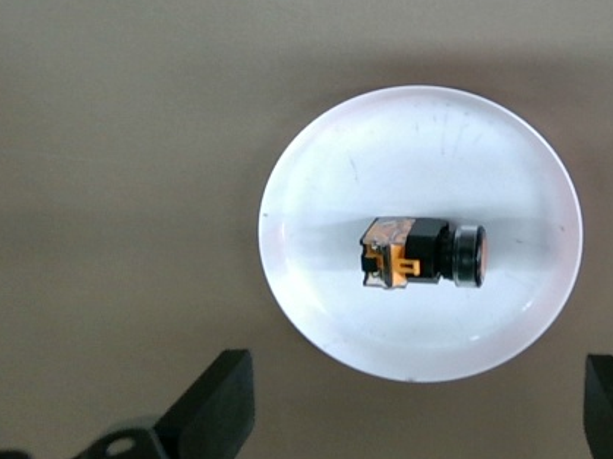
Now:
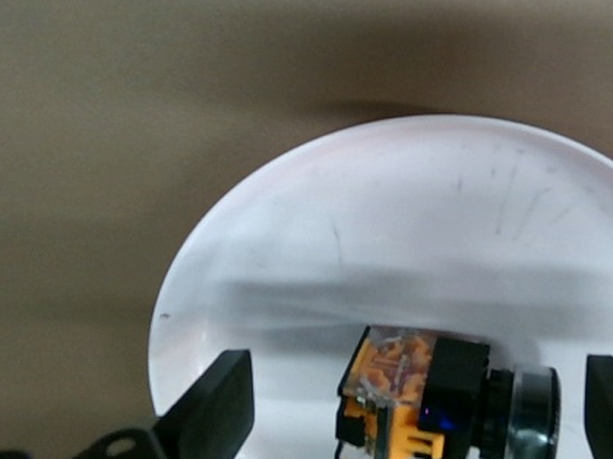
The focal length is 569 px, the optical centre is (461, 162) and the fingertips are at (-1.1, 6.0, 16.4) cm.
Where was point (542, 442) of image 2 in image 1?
[472, 262]
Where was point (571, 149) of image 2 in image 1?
[476, 100]
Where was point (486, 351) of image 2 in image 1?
[443, 222]
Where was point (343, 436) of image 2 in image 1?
[366, 269]
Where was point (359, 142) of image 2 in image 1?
[358, 108]
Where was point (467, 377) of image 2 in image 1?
[430, 230]
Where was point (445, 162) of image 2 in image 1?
[407, 115]
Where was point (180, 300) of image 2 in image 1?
[271, 209]
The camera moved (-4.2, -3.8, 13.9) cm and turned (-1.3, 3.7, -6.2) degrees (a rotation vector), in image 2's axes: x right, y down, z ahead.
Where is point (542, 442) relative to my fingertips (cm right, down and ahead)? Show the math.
In image 1: (472, 262)
Lens distortion: small
Without the rotation = (472, 262) rotated by (1.3, -3.7, 6.2) degrees = (425, 248)
Shift in y = 248 - 442 = -194 px
Pixels from centre = 248 - 162 = 86 px
Depth = (focal length × move down - pixels from centre × move ahead) / shift = (569 × (-3.8) - 86 × 13.9) / (-194) = (-2162.2 - 1195.4) / (-194) = -3357.6 / (-194) = 17.3 cm
Right of the camera = (x - centre x) × depth / focal length = (542 - 461) × 17.3 / 569 = 2.5 cm
Down from the camera = (y - centre y) × depth / focal length = (442 - 162) × 17.3 / 569 = 8.5 cm
Offset = (right, down, depth) - fingertips = (2.5, 8.5, 17.3) - (-1.1, 6.0, 16.4) = (3.6, 2.5, 0.9) cm
Between the fingers? no
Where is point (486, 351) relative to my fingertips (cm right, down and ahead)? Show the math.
In image 1: (443, 222)
Lens distortion: small
Without the rotation = (443, 222) rotated by (1.3, -3.7, 6.2) degrees = (401, 205)
Shift in y = 205 - 351 = -146 px
Pixels from centre = 205 - 162 = 43 px
Depth = (focal length × move down - pixels from centre × move ahead) / shift = (569 × (-3.8) - 43 × 13.9) / (-146) = (-2162.2 - 597.7) / (-146) = -2759.9 / (-146) = 18.9 cm
Right of the camera = (x - centre x) × depth / focal length = (486 - 461) × 18.9 / 569 = 0.8 cm
Down from the camera = (y - centre y) × depth / focal length = (351 - 162) × 18.9 / 569 = 6.3 cm
Offset = (right, down, depth) - fingertips = (0.8, 6.3, 18.9) - (-1.1, 6.0, 16.4) = (1.9, 0.3, 2.5) cm
Between the fingers? no
